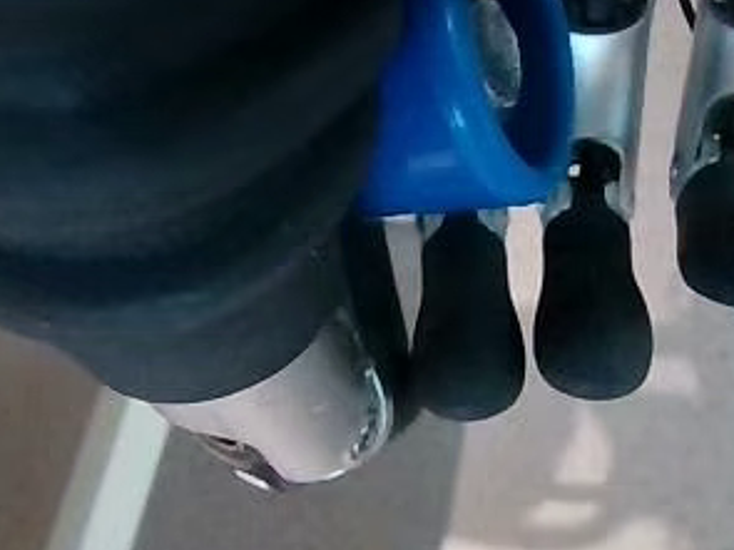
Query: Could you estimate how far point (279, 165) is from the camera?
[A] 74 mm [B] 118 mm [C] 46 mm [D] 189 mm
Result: A
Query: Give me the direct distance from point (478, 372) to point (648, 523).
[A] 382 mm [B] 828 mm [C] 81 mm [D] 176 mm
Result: A
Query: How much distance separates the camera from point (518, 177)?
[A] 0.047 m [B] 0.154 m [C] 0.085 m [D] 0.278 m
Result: C
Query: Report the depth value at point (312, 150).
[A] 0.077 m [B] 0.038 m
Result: A
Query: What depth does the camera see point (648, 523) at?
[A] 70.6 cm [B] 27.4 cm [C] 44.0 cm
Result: C
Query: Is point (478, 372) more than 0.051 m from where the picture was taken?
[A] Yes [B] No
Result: A
